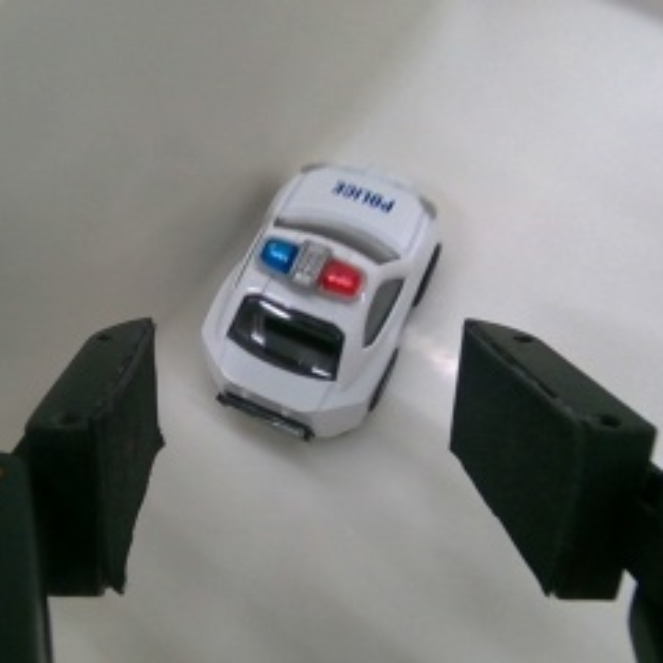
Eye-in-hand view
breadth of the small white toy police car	3.8cm
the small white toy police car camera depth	13.0cm
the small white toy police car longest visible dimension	6.2cm
